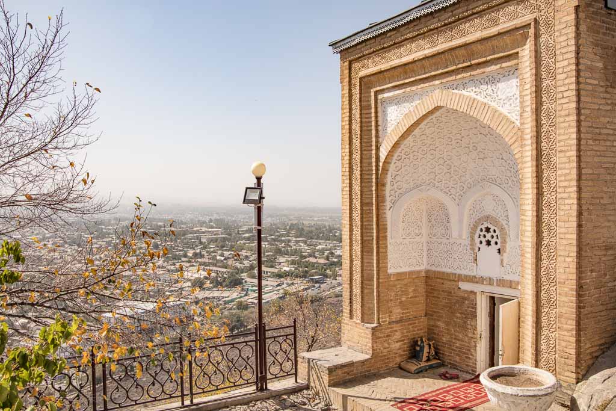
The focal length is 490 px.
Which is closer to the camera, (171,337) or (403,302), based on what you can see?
(171,337)

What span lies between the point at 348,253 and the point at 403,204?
44.4 inches

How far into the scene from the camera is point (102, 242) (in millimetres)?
6289

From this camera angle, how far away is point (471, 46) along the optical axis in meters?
5.93

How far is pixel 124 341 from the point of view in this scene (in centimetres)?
503

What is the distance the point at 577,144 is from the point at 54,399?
5489mm

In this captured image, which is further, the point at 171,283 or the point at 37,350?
the point at 171,283

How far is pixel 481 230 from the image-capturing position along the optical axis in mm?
7234

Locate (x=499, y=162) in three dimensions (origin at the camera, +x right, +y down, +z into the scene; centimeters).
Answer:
(269, -61, 685)

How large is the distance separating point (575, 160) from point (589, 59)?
3.39ft

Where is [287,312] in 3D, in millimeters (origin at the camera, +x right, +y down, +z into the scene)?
(-724, 3716, 17031)

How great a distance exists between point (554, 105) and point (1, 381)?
524 centimetres

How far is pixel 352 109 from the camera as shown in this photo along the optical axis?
750cm

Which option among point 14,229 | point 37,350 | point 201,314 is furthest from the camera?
point 201,314

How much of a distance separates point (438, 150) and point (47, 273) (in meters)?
5.45

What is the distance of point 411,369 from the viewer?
727cm

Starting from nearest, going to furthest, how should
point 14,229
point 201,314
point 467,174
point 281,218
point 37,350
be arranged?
point 37,350, point 14,229, point 201,314, point 467,174, point 281,218

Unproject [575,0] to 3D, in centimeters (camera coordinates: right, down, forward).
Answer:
(265, -203, 484)

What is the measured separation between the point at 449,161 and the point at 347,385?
142 inches

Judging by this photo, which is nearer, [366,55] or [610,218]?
[610,218]

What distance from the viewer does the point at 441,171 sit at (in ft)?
24.6

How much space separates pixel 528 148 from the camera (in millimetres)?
5344

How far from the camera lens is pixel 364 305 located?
7371 mm
